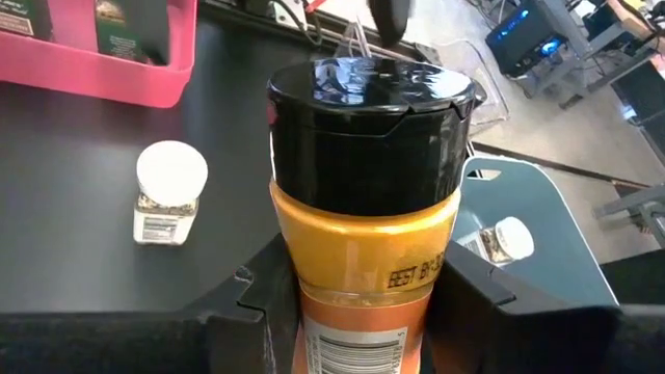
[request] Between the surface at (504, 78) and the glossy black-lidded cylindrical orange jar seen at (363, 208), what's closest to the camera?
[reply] The glossy black-lidded cylindrical orange jar seen at (363, 208).
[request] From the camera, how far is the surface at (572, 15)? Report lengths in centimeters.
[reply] 296.7 centimeters.
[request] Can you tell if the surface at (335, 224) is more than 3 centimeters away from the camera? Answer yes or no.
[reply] Yes.
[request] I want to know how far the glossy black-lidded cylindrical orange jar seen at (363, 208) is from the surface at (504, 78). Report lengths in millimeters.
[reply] 3571 millimeters.
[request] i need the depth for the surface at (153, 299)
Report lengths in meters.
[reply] 0.282 meters.
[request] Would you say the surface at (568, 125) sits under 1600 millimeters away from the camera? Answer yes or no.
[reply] No.
